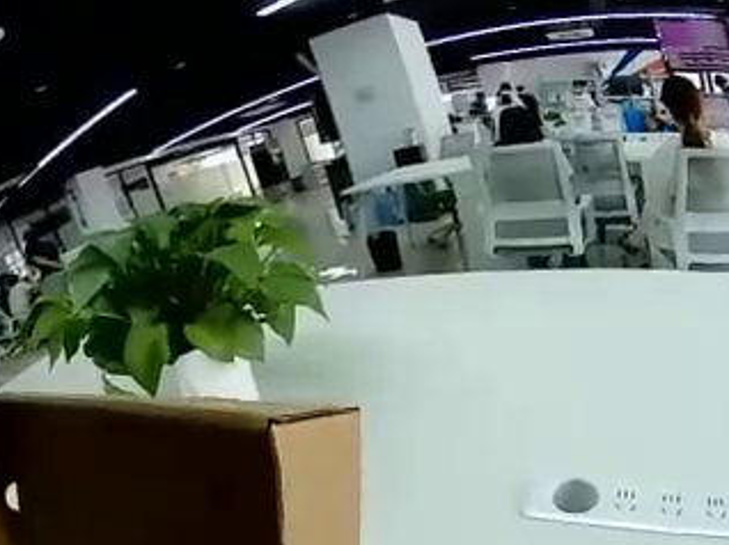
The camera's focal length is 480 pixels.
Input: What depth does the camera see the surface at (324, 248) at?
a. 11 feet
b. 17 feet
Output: b.
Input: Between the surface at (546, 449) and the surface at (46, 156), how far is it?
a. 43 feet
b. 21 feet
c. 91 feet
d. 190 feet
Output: b.
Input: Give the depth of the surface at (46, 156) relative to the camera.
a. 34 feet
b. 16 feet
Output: b.
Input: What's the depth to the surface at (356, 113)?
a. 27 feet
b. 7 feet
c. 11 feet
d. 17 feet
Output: d.
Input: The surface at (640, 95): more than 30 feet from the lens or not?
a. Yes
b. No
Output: b.
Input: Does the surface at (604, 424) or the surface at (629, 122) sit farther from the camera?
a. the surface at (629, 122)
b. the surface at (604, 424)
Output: a.
